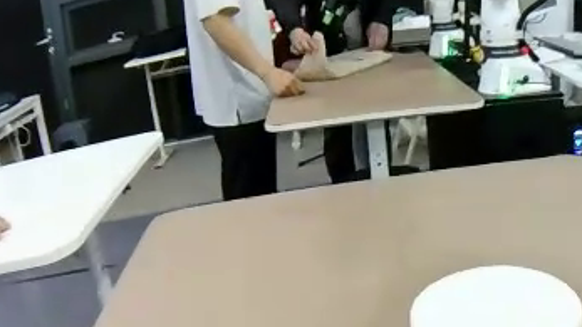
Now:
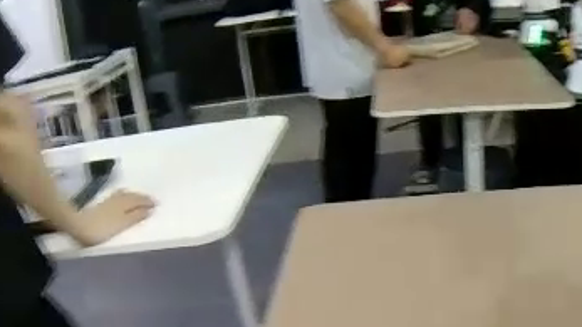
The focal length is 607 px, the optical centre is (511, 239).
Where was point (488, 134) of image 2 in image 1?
[404, 159]
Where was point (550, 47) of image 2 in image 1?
[460, 57]
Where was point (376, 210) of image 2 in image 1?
[250, 207]
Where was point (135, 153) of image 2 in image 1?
[0, 181]
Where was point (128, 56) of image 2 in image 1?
[34, 103]
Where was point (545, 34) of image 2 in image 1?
[454, 44]
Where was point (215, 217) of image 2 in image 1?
[68, 233]
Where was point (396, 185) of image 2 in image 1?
hidden
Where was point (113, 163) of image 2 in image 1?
out of view
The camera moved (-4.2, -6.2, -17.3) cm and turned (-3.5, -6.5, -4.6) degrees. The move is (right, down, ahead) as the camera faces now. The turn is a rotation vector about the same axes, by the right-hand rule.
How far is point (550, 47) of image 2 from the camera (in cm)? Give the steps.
Same point in image 1: (460, 57)
Lens distortion: too large to triangulate
Estimated depth ≈ 240.3 cm
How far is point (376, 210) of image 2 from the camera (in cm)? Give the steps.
Same point in image 1: (250, 207)
Lens distortion: too large to triangulate
Estimated depth ≈ 90.9 cm
